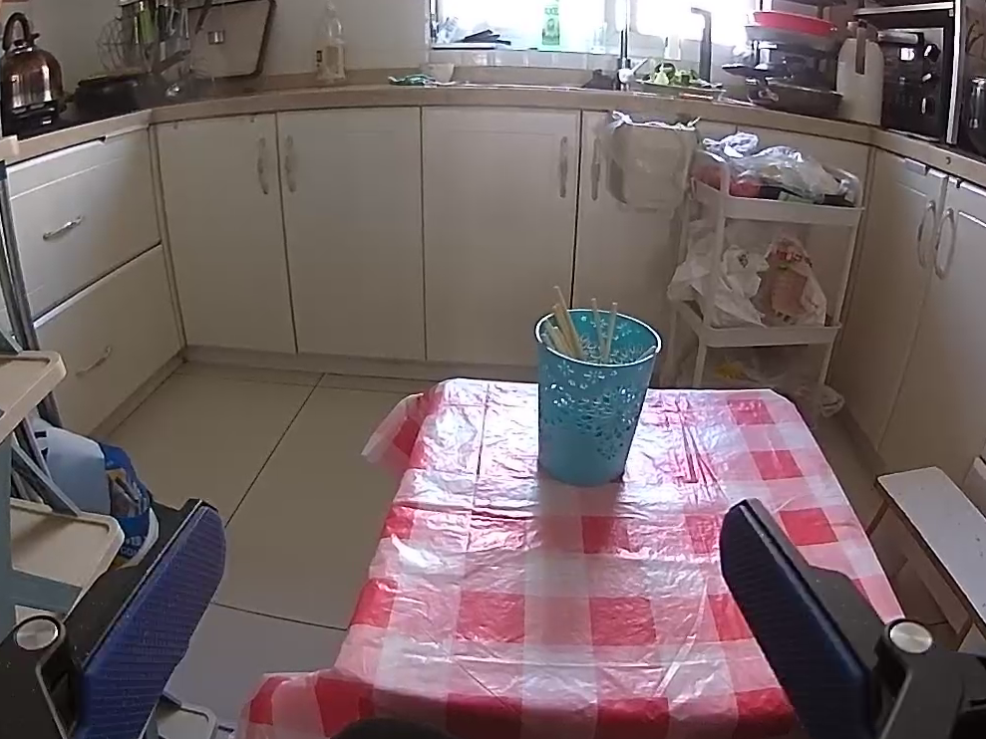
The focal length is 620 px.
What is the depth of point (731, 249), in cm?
118.3
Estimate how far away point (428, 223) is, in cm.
148.4
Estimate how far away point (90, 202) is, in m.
1.236
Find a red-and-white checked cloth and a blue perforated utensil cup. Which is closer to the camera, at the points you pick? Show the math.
Red-and-white checked cloth: at (573, 583), depth ~ 51.5 cm
Blue perforated utensil cup: at (595, 398), depth ~ 59.3 cm
Comparison: 51.5 < 59.3
Answer: red-and-white checked cloth
